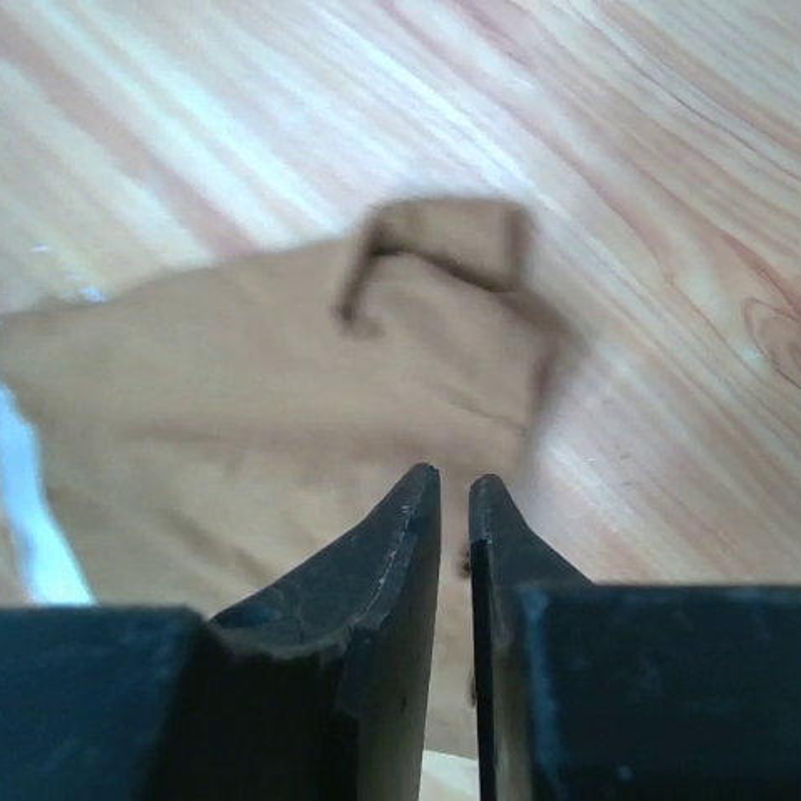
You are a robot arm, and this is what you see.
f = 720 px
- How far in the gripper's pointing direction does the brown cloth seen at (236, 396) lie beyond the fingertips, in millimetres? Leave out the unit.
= 71
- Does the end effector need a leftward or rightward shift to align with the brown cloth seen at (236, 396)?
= left
